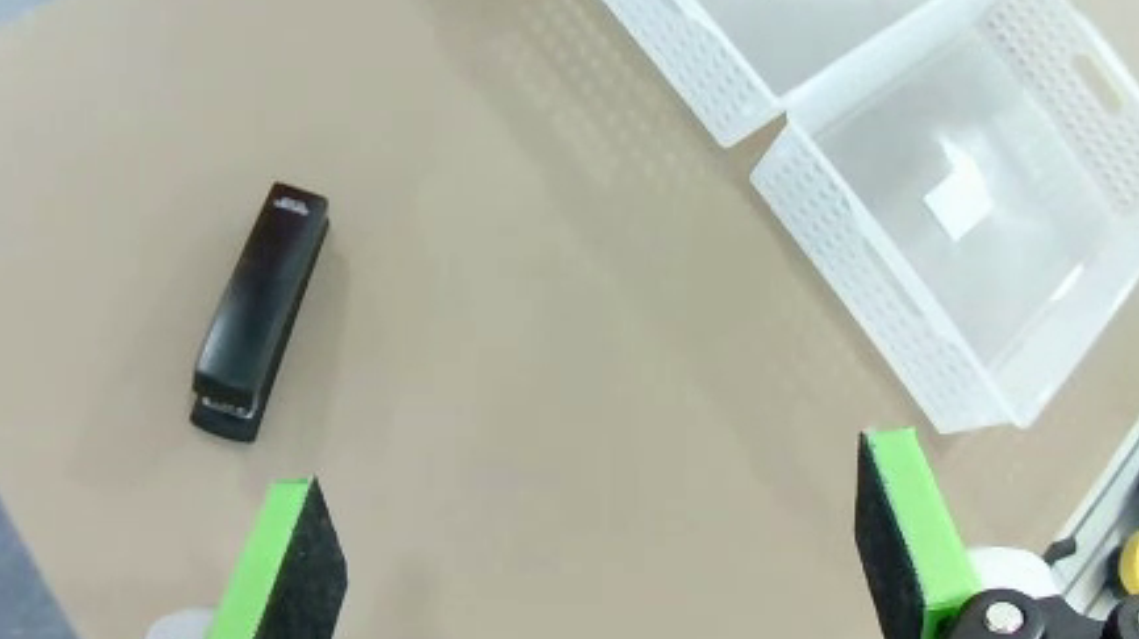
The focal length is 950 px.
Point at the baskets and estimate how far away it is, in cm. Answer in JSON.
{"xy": [872, 327], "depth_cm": 52.0}
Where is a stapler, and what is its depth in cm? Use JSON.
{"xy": [259, 308], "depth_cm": 40.2}
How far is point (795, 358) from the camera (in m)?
0.513
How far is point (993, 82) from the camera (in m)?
0.641
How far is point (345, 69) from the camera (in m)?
0.519
